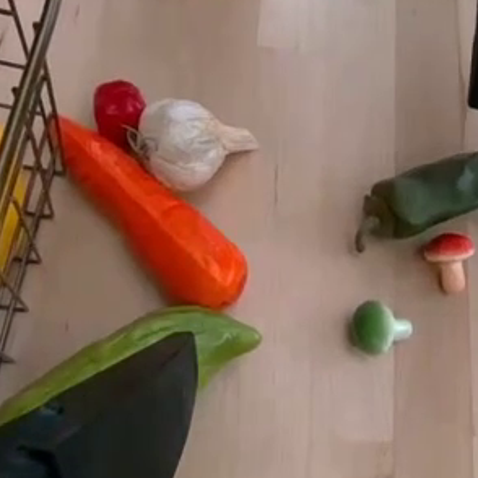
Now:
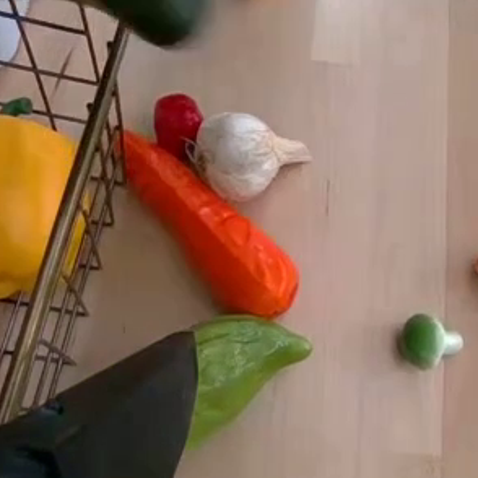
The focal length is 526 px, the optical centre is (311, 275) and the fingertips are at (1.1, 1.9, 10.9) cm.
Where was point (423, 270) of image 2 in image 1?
[372, 257]
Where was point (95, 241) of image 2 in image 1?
[31, 234]
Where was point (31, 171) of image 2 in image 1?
out of view
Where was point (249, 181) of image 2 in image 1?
[194, 170]
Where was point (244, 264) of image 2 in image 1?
[191, 254]
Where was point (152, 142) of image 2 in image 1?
[91, 130]
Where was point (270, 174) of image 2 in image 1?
[216, 163]
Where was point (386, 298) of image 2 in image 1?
[335, 285]
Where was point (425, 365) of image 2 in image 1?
[375, 351]
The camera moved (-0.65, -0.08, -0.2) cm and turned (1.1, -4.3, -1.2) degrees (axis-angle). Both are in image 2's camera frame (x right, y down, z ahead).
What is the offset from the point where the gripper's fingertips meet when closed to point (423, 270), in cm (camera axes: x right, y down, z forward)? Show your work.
In image 1: (372, 257)
Lens distortion: small
Without the rotation = (372, 257) rotated by (-1.1, 4.3, 1.2) degrees = (413, 269)
Parallax in x = 413 − 423 = -10 px
Pixels from centre = 413 − 311 = 102 px
Depth = (focal length × move right − pixels from centre × move ahead) ÷ parallax = (526 × (-0.65) − 102 × (-0.2)) ÷ (-10) = (-341.9 − (-20.4)) ÷ (-10) = -321.5 ÷ (-10) = 32.1 cm
Right of the camera = (x − centre x) × depth ÷ focal length = (423 − 311) × 32.1 ÷ 526 = 6.8 cm
Down from the camera = (y − centre y) × depth ÷ focal length = (270 − 275) × 32.1 ÷ 526 = -0.3 cm
Offset = (right, down, depth) − fingertips = (6.8, -0.3, 32.1) − (1.1, 1.9, 10.9) = (5.7, -2.2, 21.2) cm
Would closing now pinch that exact spot? no
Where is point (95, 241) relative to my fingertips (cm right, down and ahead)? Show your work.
In image 1: (31, 234)
Lens distortion: small, but the point shifts too little to triangulate reliably
Estimated depth ≈ 27.5 cm
Right of the camera = (x − centre x) × depth ÷ focal length = (95 − 311) × 27.5 ÷ 526 = -11.3 cm
Down from the camera = (y − centre y) × depth ÷ focal length = (241 − 275) × 27.5 ÷ 526 = -1.8 cm
Offset = (right, down, depth) − fingertips = (-11.3, -1.8, 27.5) − (1.1, 1.9, 10.9) = (-12.4, -3.7, 16.6) cm
Would closing now pinch that exact spot? no
